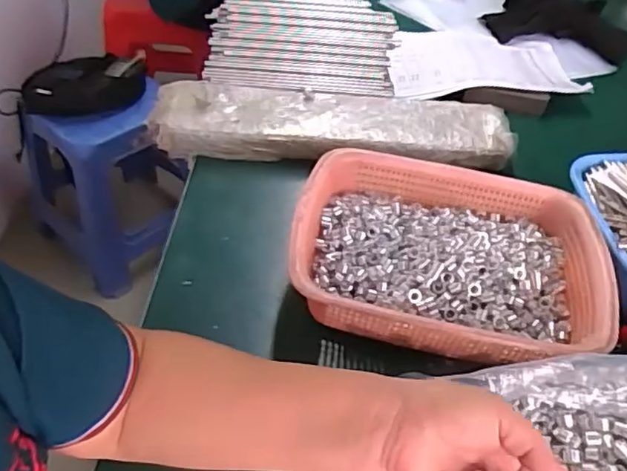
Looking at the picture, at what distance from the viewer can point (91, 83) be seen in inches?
47.97

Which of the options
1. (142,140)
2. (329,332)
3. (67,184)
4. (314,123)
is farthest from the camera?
(67,184)

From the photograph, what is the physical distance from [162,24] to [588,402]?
1313 millimetres

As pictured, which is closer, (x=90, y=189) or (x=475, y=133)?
(x=475, y=133)

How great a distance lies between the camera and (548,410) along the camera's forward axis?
434mm

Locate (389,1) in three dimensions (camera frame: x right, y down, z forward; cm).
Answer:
(13.8, -42.2, 105.3)

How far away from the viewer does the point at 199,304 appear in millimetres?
562

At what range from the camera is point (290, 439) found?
0.365m

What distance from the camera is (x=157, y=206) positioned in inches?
66.01

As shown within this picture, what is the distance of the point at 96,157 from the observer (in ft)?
3.903

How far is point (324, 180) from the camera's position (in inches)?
23.81

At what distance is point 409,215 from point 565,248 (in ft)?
0.540

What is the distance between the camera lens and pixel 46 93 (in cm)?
118.4

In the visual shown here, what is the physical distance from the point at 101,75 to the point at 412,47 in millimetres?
673

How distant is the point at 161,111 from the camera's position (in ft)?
2.275

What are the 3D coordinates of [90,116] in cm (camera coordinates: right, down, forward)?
(-46.2, -24.6, 120.6)

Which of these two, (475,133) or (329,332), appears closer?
(329,332)

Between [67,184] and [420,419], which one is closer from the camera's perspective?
[420,419]

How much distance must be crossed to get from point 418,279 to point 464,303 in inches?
1.89

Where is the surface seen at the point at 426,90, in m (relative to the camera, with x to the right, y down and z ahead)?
(0.161, -0.207, 0.830)

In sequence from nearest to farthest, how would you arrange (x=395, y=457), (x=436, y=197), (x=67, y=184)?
1. (x=395, y=457)
2. (x=436, y=197)
3. (x=67, y=184)

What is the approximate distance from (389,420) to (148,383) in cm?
16.7

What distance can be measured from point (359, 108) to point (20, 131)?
0.903 meters
